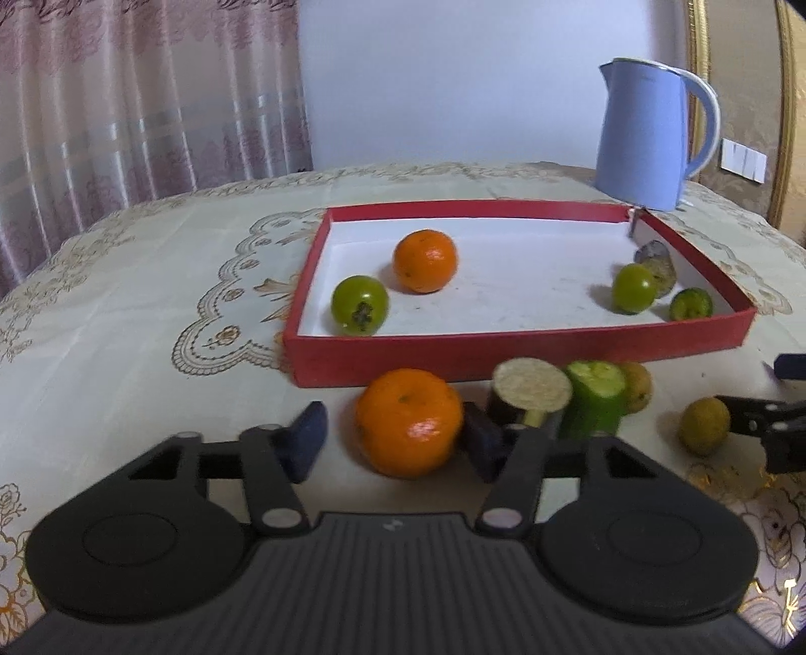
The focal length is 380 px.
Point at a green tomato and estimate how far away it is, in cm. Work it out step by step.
Pixel: (359, 303)
Edges: (331, 305), (388, 305)
Size in pixels = 388 - 331 = 57 px
Actual size ≈ 3.2 cm
Distance from the camera = focal length × actual size / size in pixels = 380 × 3.2 / 57 = 21.3 cm
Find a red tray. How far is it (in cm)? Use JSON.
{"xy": [541, 271], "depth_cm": 27.8}
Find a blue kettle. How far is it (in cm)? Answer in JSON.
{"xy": [645, 167], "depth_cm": 43.0}
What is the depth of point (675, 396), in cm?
16.5
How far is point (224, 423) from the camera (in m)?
0.168
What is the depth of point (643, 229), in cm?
31.6
